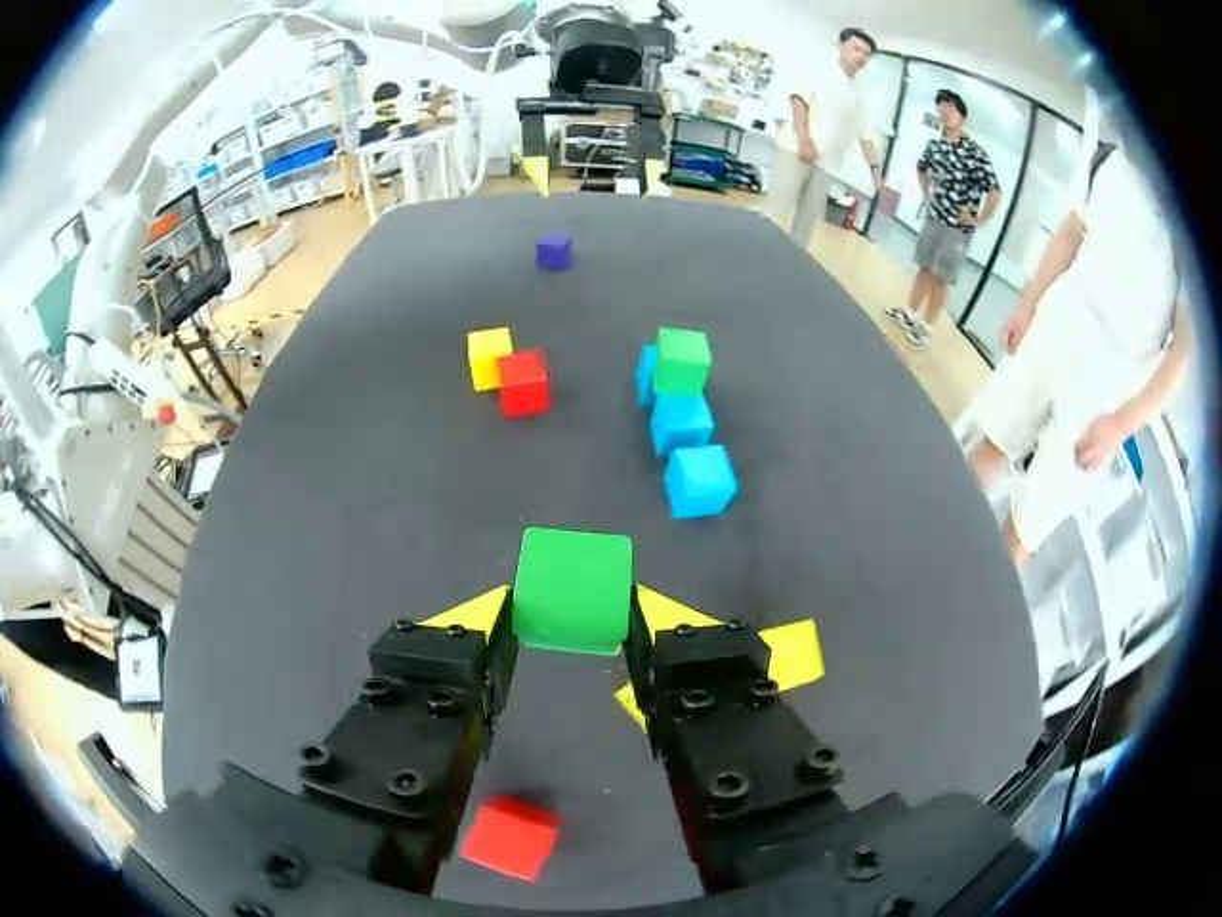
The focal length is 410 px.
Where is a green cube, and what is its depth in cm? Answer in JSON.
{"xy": [573, 583], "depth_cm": 9.4}
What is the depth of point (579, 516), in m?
0.224
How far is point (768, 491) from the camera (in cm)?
23.9
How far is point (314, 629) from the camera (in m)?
0.167
